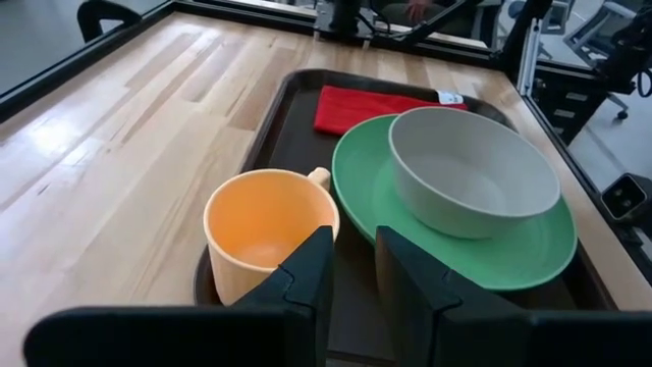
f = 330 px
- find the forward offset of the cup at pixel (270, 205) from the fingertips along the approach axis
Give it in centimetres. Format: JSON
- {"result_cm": 13.8}
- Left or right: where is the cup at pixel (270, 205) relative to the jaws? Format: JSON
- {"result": "left"}
